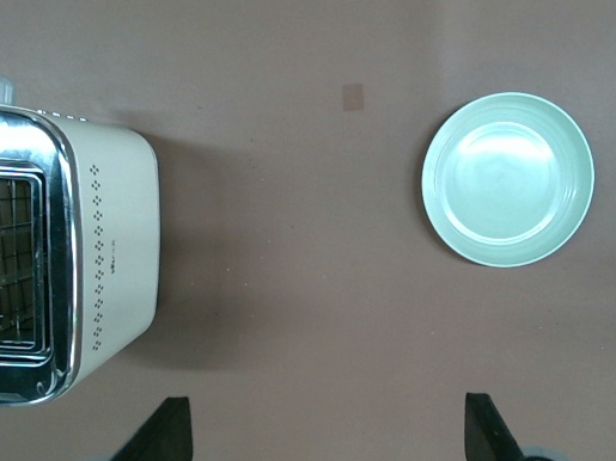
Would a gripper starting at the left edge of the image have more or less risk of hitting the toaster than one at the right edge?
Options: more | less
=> more
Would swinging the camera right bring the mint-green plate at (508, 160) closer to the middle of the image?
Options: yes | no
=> yes
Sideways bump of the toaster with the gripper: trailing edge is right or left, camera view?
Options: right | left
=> right
